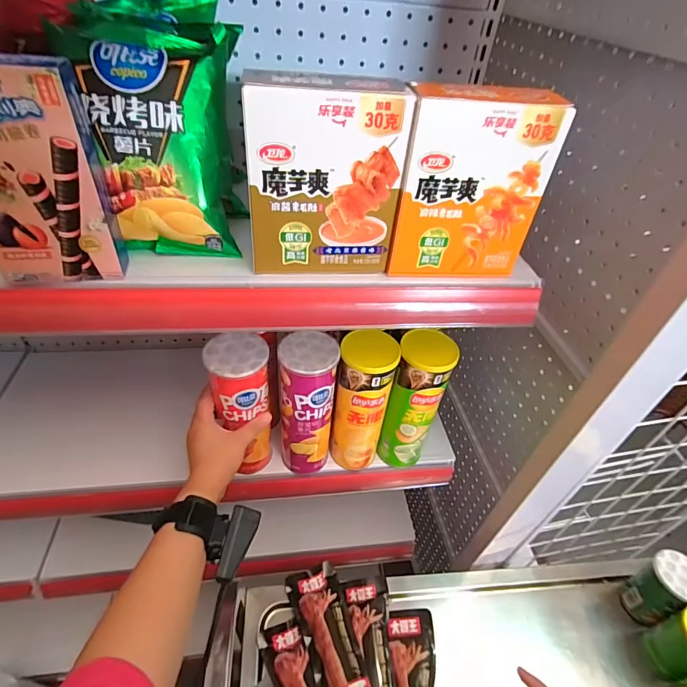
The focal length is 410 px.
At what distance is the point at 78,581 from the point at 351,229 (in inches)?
34.40

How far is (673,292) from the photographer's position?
31.5 cm

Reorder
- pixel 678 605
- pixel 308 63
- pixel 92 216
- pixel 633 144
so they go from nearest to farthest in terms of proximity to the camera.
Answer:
pixel 92 216 → pixel 633 144 → pixel 308 63 → pixel 678 605

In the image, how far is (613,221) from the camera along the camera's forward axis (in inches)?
17.37

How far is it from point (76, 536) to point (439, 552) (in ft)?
2.66

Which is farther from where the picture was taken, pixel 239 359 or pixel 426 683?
pixel 426 683

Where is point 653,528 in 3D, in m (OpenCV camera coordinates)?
(0.546, 0.326, 0.724)

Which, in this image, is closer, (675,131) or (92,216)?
(92,216)

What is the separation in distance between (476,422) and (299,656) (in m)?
0.47

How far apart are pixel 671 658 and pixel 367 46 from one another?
908 millimetres

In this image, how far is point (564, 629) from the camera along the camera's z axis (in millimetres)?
682

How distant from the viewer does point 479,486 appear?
767 mm

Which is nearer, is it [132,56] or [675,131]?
[132,56]

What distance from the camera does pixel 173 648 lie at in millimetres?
333

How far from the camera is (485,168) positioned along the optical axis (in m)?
0.33

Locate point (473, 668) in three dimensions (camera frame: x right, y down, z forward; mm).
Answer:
(238, 596, 755)

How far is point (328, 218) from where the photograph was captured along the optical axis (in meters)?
0.34

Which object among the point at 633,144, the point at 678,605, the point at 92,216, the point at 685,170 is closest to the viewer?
the point at 92,216

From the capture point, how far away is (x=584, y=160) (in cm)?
46.7

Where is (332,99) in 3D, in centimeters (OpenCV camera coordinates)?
(-0.7, -17.0, 28.6)

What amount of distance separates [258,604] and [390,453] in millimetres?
306

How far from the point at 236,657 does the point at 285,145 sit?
2.110ft

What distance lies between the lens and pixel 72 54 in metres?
0.31
